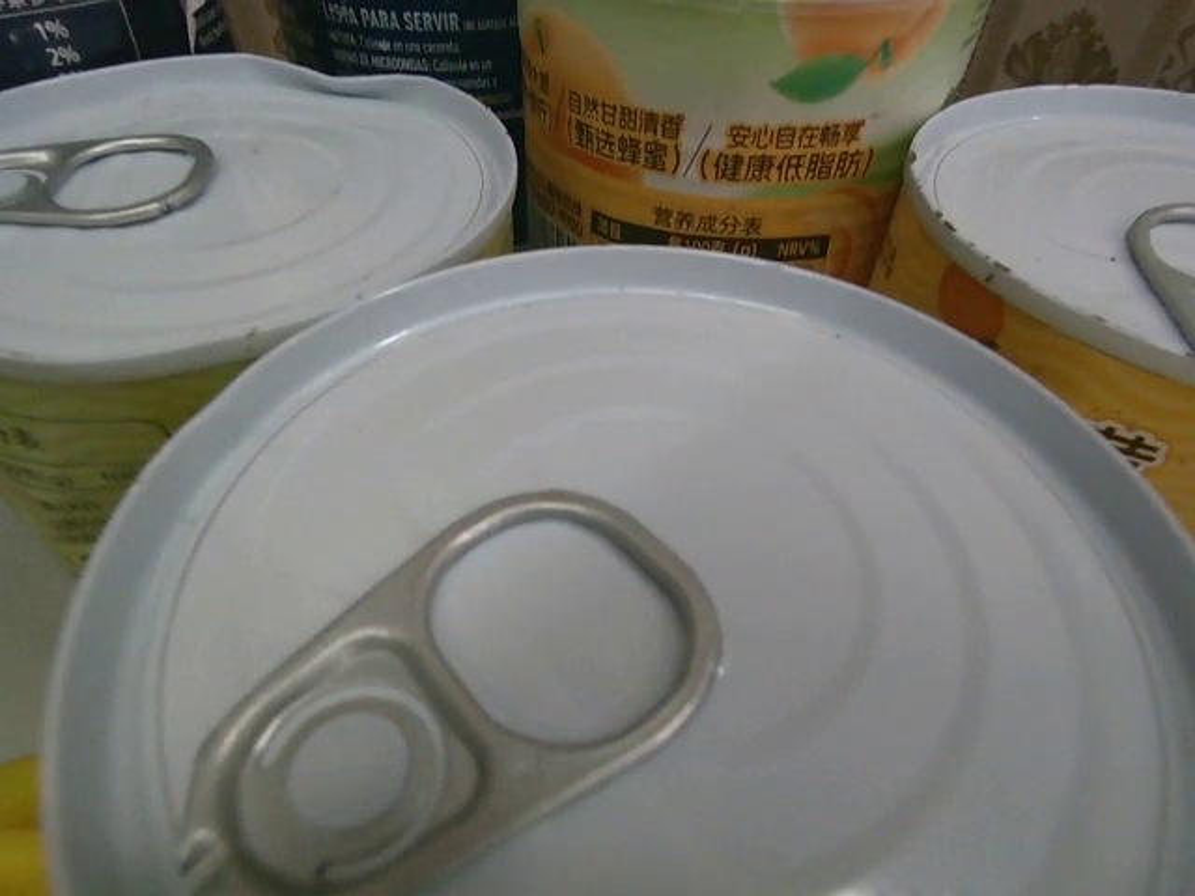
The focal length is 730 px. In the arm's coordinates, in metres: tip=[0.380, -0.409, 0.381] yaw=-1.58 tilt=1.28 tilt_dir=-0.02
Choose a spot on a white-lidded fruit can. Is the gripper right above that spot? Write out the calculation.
White-lidded fruit can: at (617, 615)
Going straight down, the gripper lands at: (617, 715)
Gap right in the image ≈ -0.002 m
Gap up in the image ≈ -0.015 m, after correcting for the viewing angle (in raw pixels, the point is above the landing spot)
Image right, in the arm's axes = (cos(yaw), sin(yaw)) = (cos(-1.58), sin(-1.58)) = (-0.009, -1.000)
Image up, in the arm's axes = (-sin(yaw), cos(yaw)) = (1.000, -0.009)
Move = gap right × image right + gap up × image up = -0.002 × (-0.009, -1.000) + (-0.015) × (1.000, -0.009) = (-0.015, 0.002) m
Goal = tip + move = (0.380, -0.409) + (-0.015, 0.002) = (0.365, -0.407) m
Length of the move = √((-0.015)² + 0.002²) = 0.015 m
Lined up (within 0.02 m)? 0.015 < 0.02, so yes
